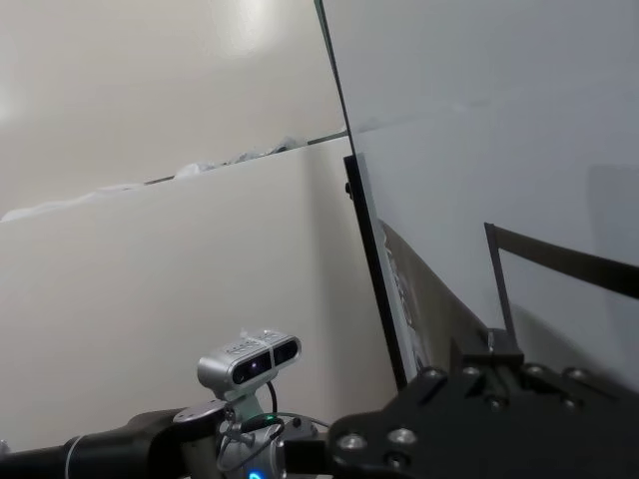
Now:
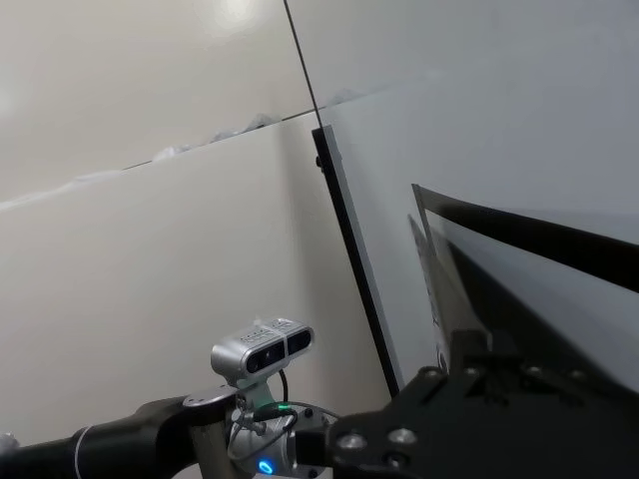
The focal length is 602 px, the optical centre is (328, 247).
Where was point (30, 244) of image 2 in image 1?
[47, 254]
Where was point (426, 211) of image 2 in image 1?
[500, 249]
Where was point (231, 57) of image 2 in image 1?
[259, 79]
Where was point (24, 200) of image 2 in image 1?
[43, 209]
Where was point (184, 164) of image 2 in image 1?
[208, 182]
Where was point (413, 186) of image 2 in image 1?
[487, 225]
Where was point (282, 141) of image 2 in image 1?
[307, 164]
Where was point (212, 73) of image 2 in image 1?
[239, 93]
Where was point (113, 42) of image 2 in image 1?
[142, 57]
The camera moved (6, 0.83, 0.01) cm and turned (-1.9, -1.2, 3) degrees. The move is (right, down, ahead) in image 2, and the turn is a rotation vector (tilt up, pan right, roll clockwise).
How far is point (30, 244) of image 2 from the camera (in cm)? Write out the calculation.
Match in image 1: (47, 254)
Lens distortion: small
Without the rotation = (47, 254) rotated by (1.9, 1.2, -3) degrees = (62, 248)
Disparity in x = 62 - 30 = 32 px
Pixels from centre = 62 - 328 = -266 px
Depth = (focal length * move right - pixels from centre * move ahead) / disparity = (602 * 6 - (-266) * 0.01) / 32 = (3612 - (-2.66)) / 32 = 3614.66 / 32 = 113.0 cm
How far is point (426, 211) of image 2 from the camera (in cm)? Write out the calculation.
Match in image 1: (500, 249)
Lens distortion: small
Without the rotation = (500, 249) rotated by (1.9, 1.2, -3) degrees = (513, 220)
Disparity in x = 513 - 426 = 87 px
Pixels from centre = 513 - 328 = 185 px
Depth = (focal length * move right - pixels from centre * move ahead) / disparity = (602 * 6 - 185 * 0.01) / 87 = (3612 - 1.85) / 87 = 3610.15 / 87 = 41.5 cm
